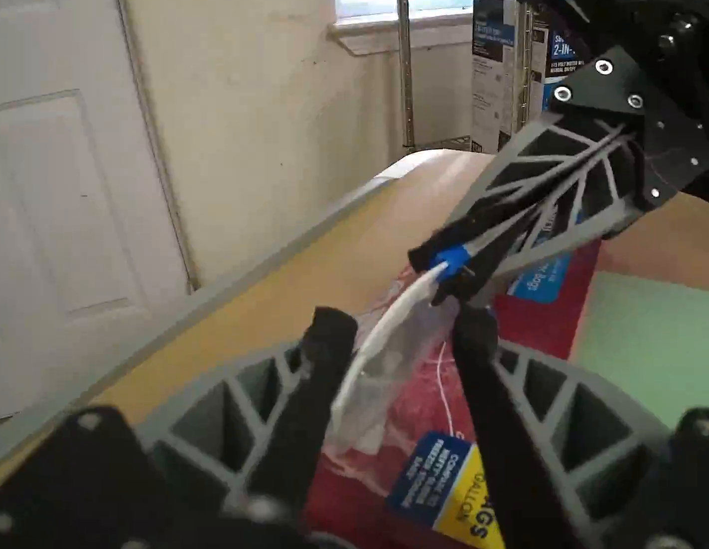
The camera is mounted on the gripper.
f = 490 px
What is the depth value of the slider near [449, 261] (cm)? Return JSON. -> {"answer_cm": 14.6}
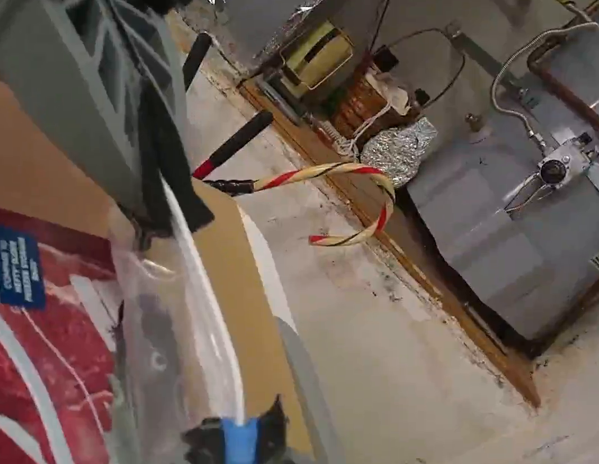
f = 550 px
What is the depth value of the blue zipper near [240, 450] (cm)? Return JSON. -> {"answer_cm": 10.7}
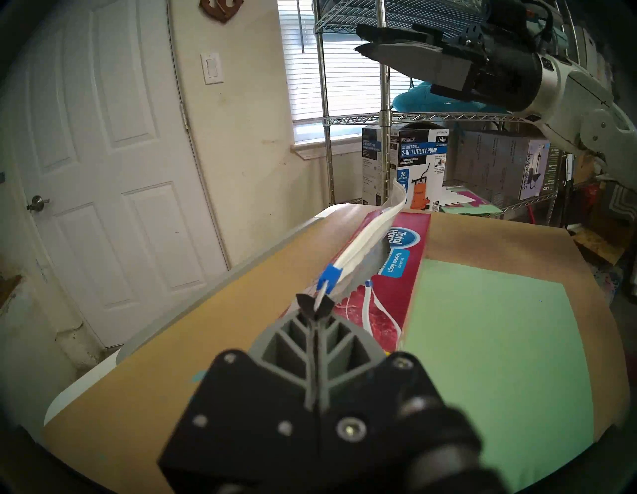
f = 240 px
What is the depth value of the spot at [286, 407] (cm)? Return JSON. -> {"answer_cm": 5.9}
